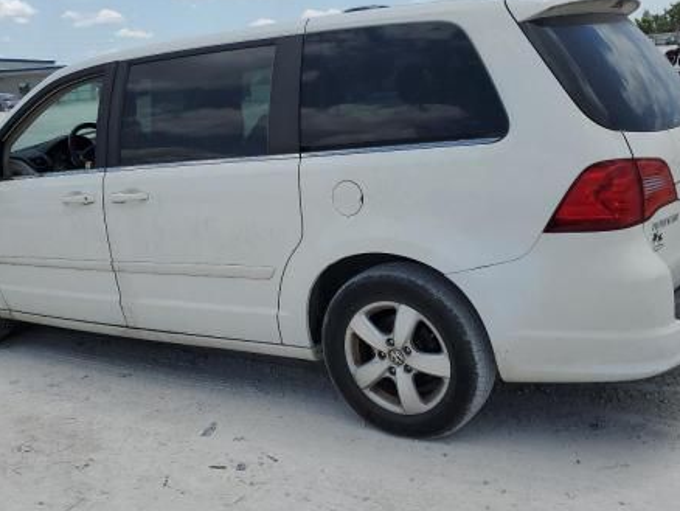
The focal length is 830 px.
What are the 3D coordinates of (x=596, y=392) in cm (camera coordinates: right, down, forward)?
(122, 65, 399)

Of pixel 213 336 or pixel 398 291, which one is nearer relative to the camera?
pixel 398 291

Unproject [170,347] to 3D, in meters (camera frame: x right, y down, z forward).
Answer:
(-1.05, 0.57, 5.14)

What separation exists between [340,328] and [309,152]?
78 cm

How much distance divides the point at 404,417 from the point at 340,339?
0.43m

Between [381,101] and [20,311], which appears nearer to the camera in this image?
[381,101]

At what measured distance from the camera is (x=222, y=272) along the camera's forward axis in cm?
400

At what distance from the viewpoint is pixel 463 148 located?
3.28 meters

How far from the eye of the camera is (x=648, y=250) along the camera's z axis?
10.3 ft

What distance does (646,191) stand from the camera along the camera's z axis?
3136 mm

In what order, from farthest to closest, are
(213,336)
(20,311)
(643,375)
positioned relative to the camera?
1. (20,311)
2. (213,336)
3. (643,375)

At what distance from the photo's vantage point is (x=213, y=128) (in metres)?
4.02

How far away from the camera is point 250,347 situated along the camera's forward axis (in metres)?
4.06

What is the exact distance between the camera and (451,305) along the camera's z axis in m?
3.34

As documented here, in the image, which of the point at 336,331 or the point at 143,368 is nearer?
the point at 336,331

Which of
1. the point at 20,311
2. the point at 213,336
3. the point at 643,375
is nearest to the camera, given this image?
the point at 643,375

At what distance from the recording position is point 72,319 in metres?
4.80

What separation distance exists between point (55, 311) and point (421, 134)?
260 cm

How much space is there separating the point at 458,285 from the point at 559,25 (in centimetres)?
112

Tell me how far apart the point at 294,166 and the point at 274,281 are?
546 mm

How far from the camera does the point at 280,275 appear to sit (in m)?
3.81

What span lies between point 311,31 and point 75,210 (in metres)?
1.71

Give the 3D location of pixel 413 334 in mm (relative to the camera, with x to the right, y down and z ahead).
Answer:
(309, 333, 3523)
